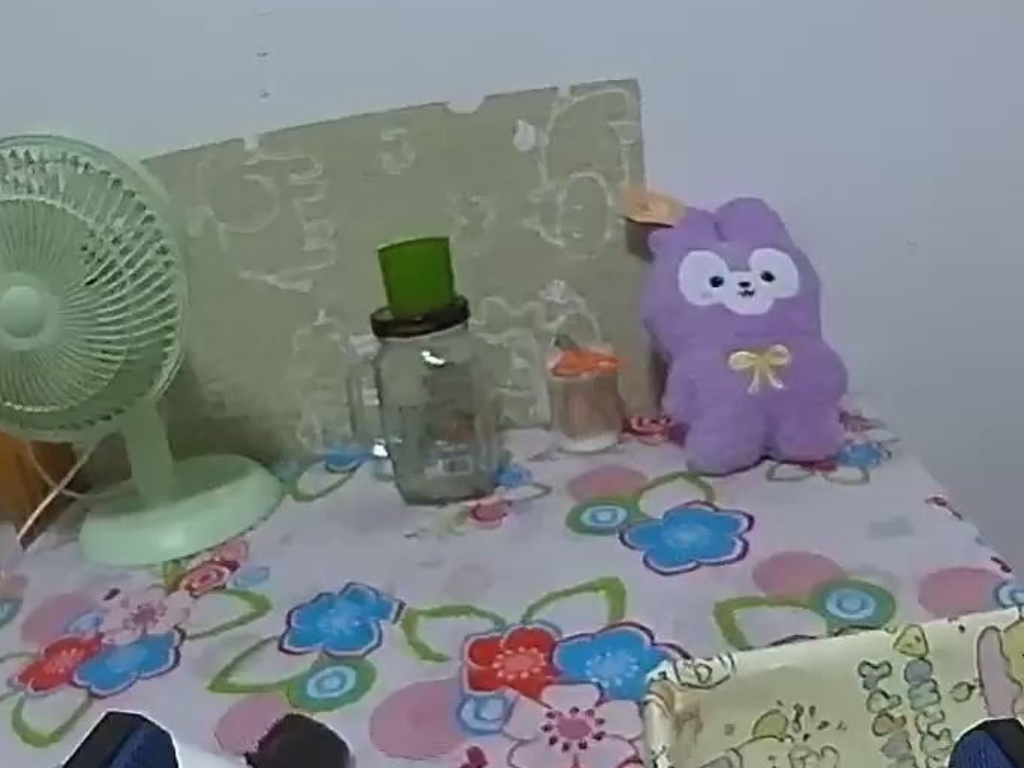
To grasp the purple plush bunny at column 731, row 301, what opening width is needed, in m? About 0.117 m
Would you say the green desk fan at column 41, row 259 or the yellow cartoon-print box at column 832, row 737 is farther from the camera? The green desk fan
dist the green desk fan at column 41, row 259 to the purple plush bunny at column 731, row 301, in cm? About 47.4 cm
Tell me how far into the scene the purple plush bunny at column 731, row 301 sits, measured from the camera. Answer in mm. About 661 mm
